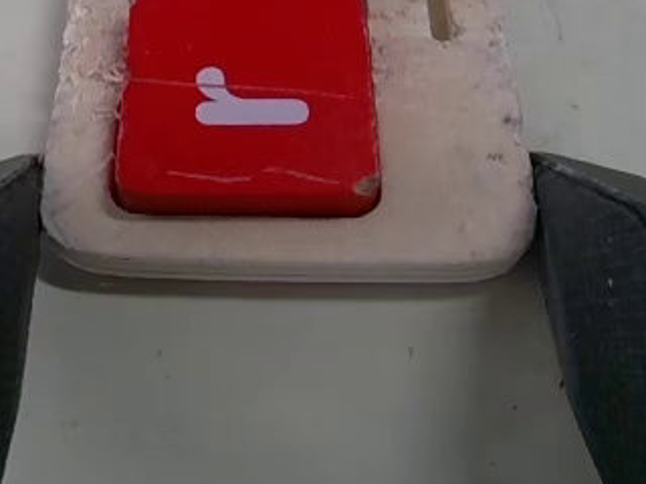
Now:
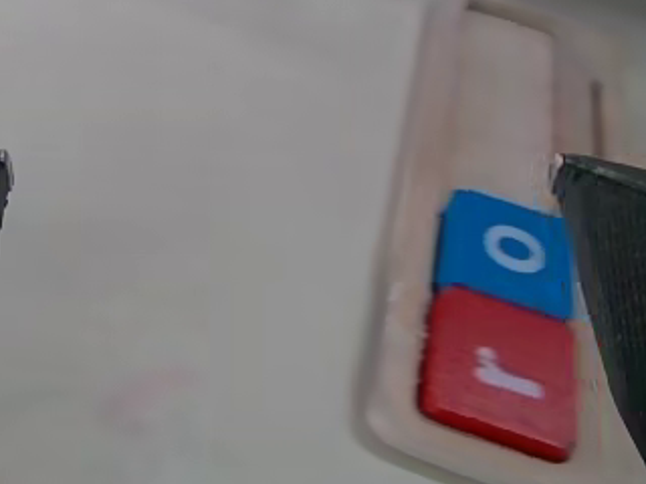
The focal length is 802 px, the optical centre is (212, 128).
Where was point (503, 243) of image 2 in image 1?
moved
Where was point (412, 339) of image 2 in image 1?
moved
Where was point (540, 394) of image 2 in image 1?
moved
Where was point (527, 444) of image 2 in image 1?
moved
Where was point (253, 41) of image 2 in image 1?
out of view
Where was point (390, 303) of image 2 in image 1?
moved
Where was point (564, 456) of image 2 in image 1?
moved
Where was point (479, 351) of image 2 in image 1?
moved
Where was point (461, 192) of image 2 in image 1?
moved
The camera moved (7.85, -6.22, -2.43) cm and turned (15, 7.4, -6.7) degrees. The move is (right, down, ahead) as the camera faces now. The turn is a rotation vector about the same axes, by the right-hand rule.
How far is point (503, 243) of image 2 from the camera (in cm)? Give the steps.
In image 1: it moved, so can't triangulate
Estimated depth: about 19.0 cm
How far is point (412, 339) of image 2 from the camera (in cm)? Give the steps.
In image 1: it moved, so can't triangulate
Estimated depth: about 17.3 cm
